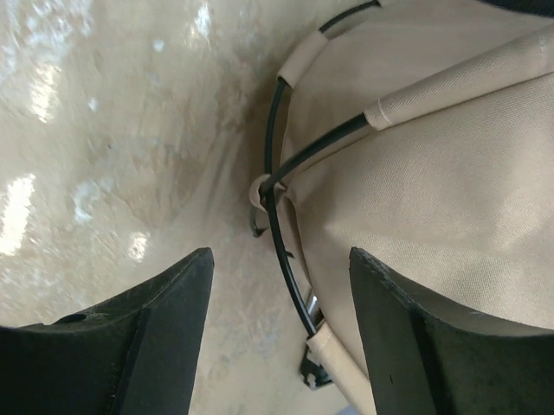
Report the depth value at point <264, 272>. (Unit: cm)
Around 42.7 cm.
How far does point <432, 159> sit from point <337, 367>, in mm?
Close to 135 mm.
